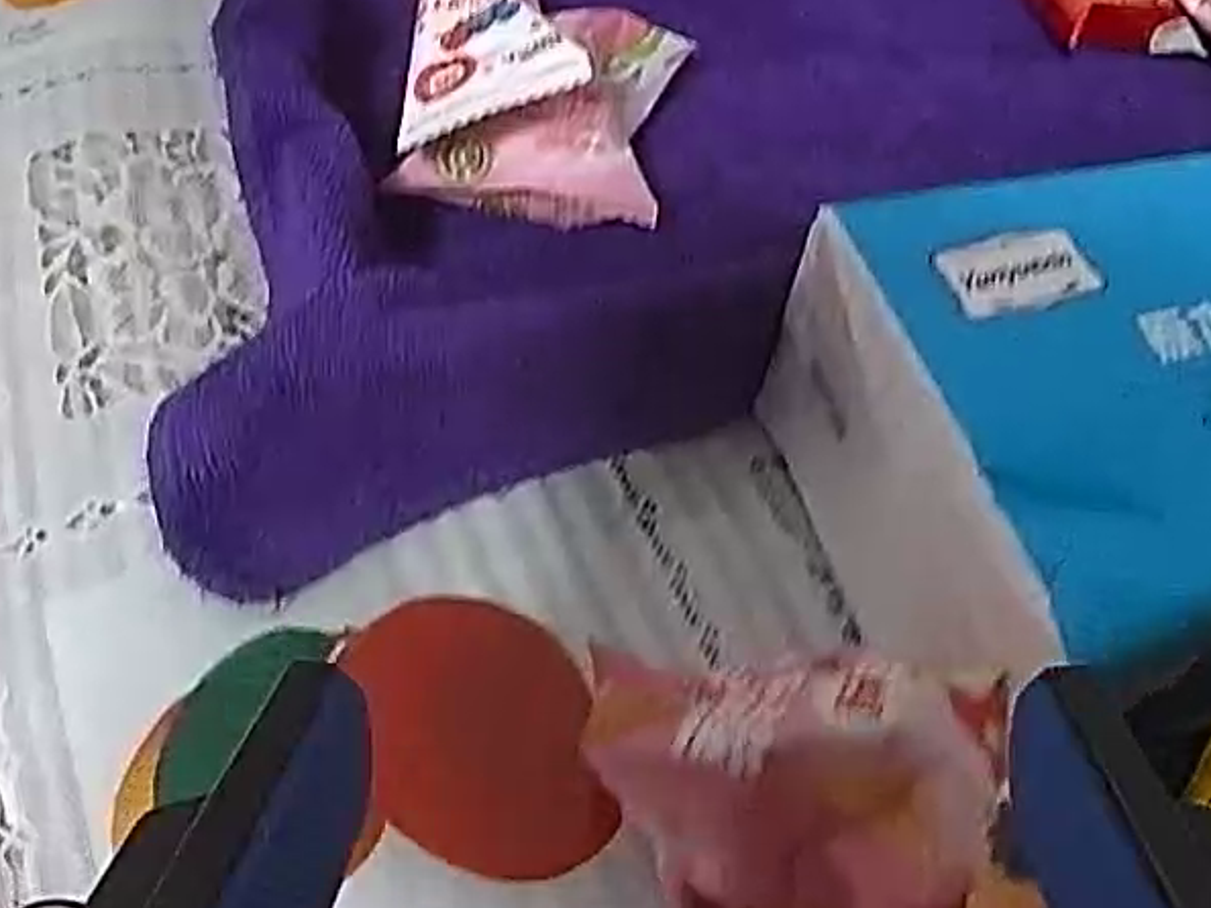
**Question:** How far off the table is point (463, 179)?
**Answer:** It's 0.020m up.

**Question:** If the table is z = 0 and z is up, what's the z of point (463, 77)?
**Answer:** Its height is 0.033m.

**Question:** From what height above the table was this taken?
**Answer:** It's 0.193m up.

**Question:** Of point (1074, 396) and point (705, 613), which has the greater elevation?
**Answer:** It's point (1074, 396).

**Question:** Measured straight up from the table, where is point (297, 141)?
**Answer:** It's 0.037m up.

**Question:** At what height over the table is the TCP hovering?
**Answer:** I'd estimate 0.070m.

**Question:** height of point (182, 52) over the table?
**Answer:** Its height is 0.000m.

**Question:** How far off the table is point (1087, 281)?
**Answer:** Its height is 0.059m.

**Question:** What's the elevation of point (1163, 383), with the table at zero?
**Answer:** It's 0.059m up.

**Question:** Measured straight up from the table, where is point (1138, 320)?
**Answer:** It's 0.059m up.

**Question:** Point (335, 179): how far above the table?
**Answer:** It's 0.035m up.

